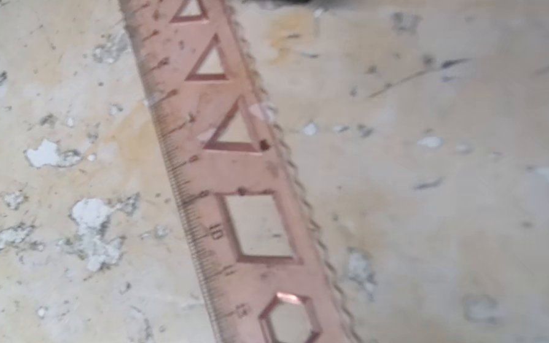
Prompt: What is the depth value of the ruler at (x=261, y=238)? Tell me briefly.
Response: The camera is 10.4 cm from the ruler at (x=261, y=238).

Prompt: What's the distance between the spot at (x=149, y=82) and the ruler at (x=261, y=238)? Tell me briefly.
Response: Straight line: 5.6 cm.

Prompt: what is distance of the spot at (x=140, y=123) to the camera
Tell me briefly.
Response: Estimated at 12.0 cm.

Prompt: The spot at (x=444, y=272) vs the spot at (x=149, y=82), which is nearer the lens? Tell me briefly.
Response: the spot at (x=444, y=272)

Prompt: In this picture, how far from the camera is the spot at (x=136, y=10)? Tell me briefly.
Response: Somewhere near 12.9 cm.

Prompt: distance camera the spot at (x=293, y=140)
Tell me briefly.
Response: It's about 10.8 cm away.

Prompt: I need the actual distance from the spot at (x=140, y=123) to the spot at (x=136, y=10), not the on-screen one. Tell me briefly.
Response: It comes to 3.4 cm.

